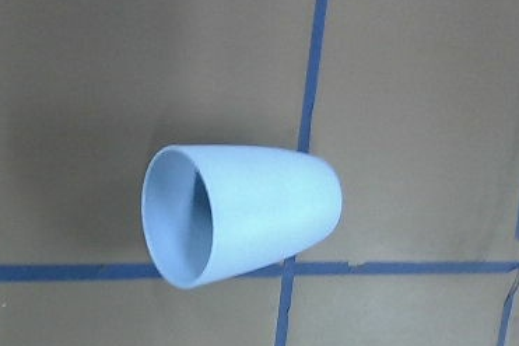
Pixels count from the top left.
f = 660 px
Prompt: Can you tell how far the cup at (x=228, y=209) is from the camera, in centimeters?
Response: 33.8 centimeters

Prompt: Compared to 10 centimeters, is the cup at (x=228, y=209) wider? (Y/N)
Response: N

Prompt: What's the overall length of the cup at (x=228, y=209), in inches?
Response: 4.6 inches

